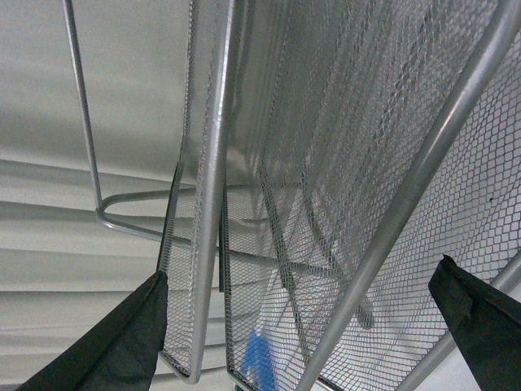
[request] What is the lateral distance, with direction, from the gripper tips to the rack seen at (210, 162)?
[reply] 2.5 centimeters to the left.
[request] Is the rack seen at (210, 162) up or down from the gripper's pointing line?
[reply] It's up in the gripper's frame.
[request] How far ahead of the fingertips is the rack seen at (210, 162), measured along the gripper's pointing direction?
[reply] 2.6 centimeters from the fingertips.
